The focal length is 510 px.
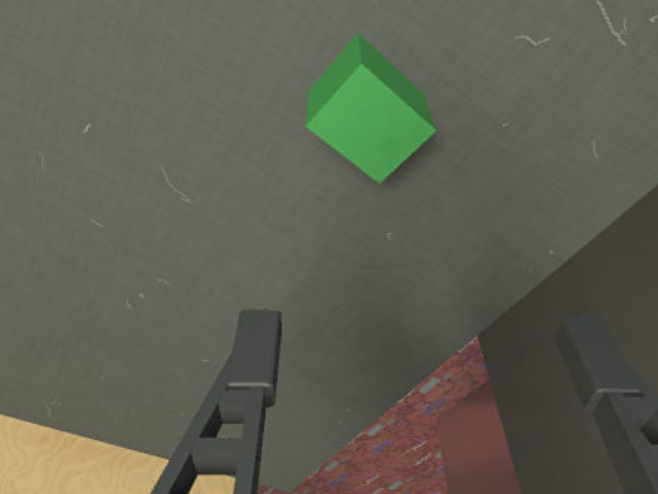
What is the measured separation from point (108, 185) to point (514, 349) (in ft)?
2.291

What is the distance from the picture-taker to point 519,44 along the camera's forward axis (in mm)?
223

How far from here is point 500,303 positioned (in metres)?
0.324

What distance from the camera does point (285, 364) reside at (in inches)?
14.39

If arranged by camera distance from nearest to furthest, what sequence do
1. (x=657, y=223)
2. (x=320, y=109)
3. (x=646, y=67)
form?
(x=320, y=109) < (x=646, y=67) < (x=657, y=223)

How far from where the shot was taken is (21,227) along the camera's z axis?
28.9 centimetres

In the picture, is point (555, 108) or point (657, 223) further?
point (657, 223)

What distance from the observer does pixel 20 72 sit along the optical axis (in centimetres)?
23.3

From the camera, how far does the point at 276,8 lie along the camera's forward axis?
0.707 feet

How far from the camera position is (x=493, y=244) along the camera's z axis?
294 millimetres

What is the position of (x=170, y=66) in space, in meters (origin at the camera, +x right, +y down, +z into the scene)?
(-0.070, -0.080, 0.231)

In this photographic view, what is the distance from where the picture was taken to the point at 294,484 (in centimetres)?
48.1

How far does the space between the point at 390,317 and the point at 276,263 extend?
0.278 feet

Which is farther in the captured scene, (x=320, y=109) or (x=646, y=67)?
(x=646, y=67)

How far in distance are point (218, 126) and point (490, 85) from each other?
0.128m

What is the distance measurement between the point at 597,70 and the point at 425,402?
6.044ft

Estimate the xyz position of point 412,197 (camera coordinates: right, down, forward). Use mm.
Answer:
(45, -26, 274)

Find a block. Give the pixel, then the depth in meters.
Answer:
(369, 111), 0.205 meters
